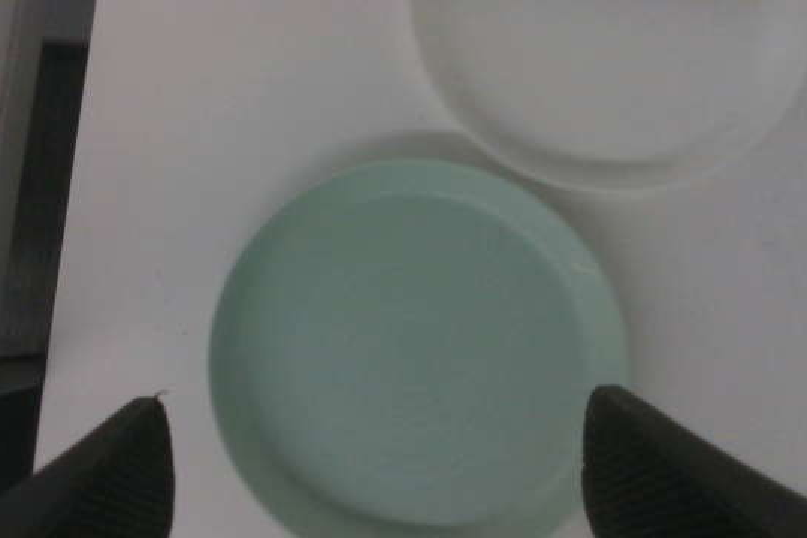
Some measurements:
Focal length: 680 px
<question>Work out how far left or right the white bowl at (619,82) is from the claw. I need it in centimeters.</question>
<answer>right 12.3</answer>
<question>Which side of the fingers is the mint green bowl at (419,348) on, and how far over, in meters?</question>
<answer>right 0.026</answer>
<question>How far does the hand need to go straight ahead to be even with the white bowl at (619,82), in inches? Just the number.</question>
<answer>9.3</answer>
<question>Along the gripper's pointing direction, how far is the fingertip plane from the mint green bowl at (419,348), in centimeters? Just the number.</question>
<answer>17.8</answer>
